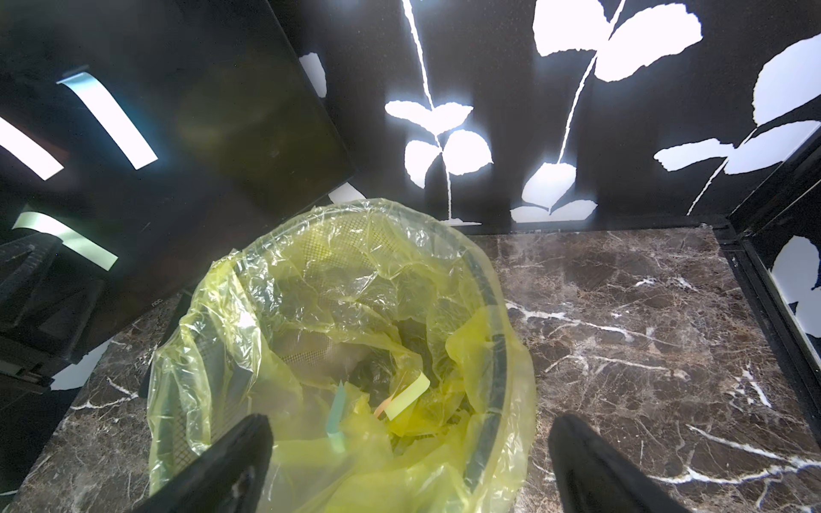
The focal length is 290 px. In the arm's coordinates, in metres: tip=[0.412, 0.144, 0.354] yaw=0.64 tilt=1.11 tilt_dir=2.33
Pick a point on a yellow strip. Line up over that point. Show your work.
Yellow strip: pixel (406, 395)
Going straight down, the gripper lands at: (440, 452)
Gap right in the image ≈ -0.069 m
Gap up in the image ≈ 0.078 m
Image right, in the arm's axes = (cos(yaw), sin(yaw)) = (cos(0.64), sin(0.64)) = (0.802, 0.597)
Image up, in the arm's axes = (-sin(yaw), cos(yaw)) = (-0.597, 0.802)
Move = gap right · image right + gap up · image up = -0.069 · (0.802, 0.597) + 0.078 · (-0.597, 0.802) = (-0.102, 0.021) m
Goal = tip + move = (0.412, 0.144) + (-0.102, 0.021) = (0.310, 0.165) m
Length of the move = √((-0.102)² + 0.021²) = 0.104 m
Already lined up (within 0.02 m)? 0.104 ≥ 0.02, so no
